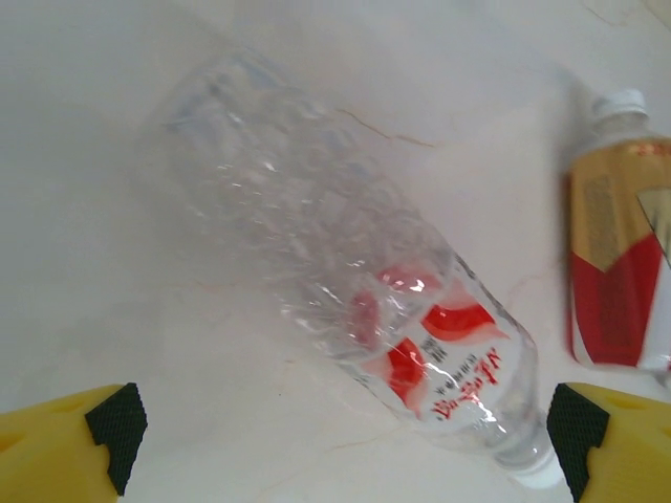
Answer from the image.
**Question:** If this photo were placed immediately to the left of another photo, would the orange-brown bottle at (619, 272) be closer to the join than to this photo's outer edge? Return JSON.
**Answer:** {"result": "yes"}

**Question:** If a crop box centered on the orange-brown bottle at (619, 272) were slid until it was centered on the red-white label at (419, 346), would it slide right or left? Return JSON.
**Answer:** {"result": "left"}

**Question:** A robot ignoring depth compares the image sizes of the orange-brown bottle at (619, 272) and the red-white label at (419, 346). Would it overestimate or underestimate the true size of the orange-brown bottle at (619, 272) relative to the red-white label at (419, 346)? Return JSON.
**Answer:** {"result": "underestimate"}

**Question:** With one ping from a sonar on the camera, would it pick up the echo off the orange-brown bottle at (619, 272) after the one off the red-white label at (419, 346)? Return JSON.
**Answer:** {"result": "yes"}

